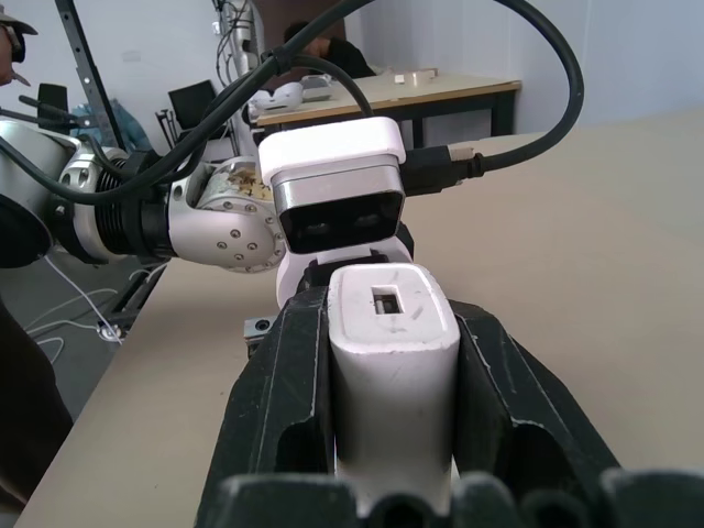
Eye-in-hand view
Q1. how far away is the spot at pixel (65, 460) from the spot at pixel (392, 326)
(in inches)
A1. 8.3 inches

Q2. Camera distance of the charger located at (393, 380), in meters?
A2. 0.070 meters

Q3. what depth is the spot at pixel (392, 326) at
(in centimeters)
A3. 7.4 centimeters

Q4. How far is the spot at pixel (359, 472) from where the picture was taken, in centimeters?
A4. 7.9 centimeters

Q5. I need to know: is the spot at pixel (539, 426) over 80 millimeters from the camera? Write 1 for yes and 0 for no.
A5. 0

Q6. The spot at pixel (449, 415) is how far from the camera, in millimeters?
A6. 74 millimeters

